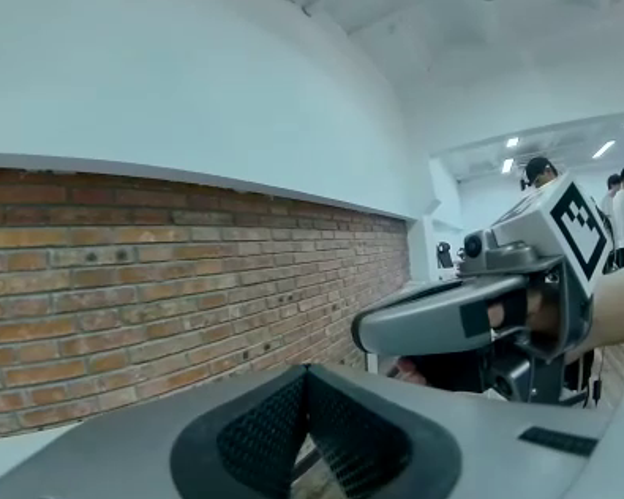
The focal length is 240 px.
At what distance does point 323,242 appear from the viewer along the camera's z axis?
4.350 feet

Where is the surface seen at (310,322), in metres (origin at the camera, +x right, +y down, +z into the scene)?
(-0.007, 0.371, 1.174)

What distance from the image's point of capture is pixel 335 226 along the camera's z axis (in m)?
1.44

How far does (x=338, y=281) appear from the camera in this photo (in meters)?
1.41

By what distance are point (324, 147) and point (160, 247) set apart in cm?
92.3

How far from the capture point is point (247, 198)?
955mm

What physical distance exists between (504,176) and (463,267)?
21.233 ft

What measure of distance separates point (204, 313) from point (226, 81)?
85.1 cm

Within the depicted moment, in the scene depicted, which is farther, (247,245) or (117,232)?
(247,245)

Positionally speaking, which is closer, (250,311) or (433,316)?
(433,316)

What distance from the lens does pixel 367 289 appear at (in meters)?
1.67

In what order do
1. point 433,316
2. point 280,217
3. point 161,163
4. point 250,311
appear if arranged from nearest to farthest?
point 433,316 → point 161,163 → point 250,311 → point 280,217

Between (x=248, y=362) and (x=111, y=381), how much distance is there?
493 millimetres

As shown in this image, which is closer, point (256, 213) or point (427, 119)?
point (256, 213)

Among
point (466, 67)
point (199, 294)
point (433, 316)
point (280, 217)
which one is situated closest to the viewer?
point (433, 316)

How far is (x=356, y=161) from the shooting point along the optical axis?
4.772 feet

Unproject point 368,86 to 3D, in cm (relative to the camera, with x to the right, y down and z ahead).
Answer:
(52.7, -148.6, 190.2)

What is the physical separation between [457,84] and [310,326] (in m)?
2.96

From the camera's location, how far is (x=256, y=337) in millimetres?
917

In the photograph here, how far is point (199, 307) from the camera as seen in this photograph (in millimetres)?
753

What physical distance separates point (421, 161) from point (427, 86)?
96.9 cm

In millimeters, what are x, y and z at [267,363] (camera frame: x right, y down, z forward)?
(-184, 485, 941)

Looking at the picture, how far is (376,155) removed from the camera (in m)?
1.75
